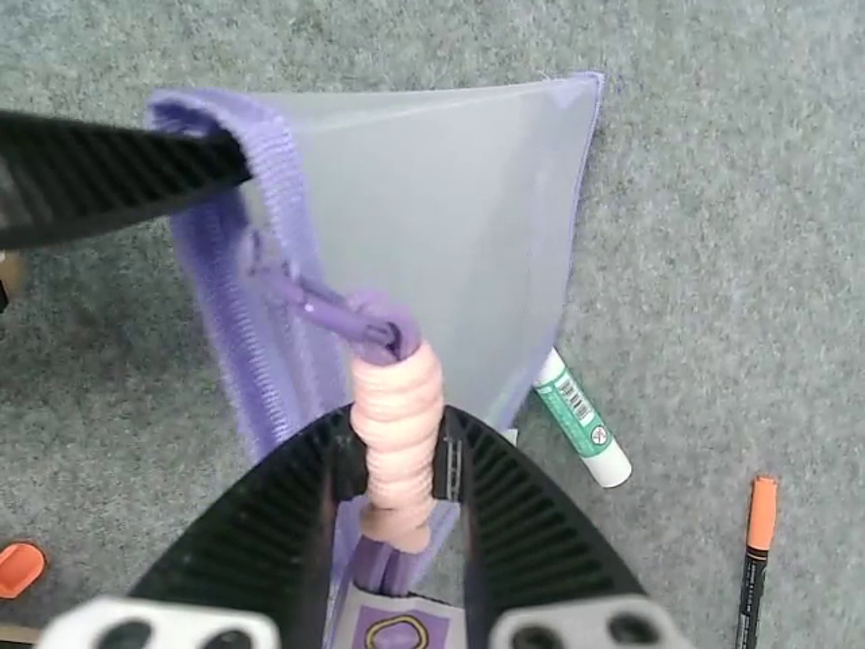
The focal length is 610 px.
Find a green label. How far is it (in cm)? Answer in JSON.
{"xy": [581, 421], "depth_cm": 32.0}
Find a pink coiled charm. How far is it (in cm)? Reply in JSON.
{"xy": [395, 392], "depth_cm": 11.7}
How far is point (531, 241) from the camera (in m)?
0.34
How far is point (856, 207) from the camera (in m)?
0.38
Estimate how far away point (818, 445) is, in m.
0.38
